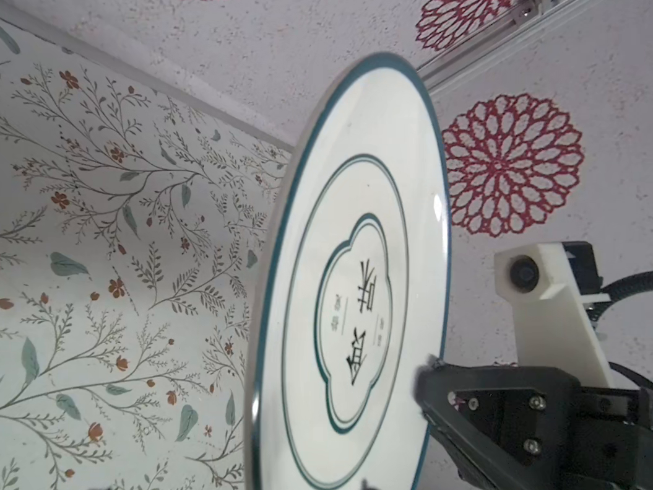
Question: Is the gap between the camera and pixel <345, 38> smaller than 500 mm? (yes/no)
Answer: no

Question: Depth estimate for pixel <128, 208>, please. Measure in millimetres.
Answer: ~366 mm

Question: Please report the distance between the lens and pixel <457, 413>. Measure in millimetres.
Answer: ~228 mm

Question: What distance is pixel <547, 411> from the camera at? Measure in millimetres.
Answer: ~232 mm

